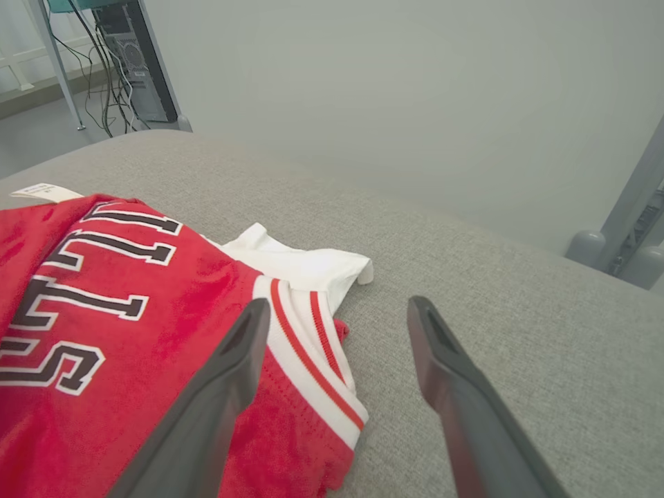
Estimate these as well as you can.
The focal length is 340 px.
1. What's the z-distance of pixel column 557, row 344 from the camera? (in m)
Its depth is about 0.185 m.
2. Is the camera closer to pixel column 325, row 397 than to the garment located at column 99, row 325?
Yes.
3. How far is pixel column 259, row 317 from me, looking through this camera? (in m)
Roughly 0.096 m from the viewpoint.
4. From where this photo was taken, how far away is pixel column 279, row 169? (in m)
Somewhere near 0.391 m.
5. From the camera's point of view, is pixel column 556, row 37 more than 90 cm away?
No.
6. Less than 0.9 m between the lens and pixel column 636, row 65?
Yes.
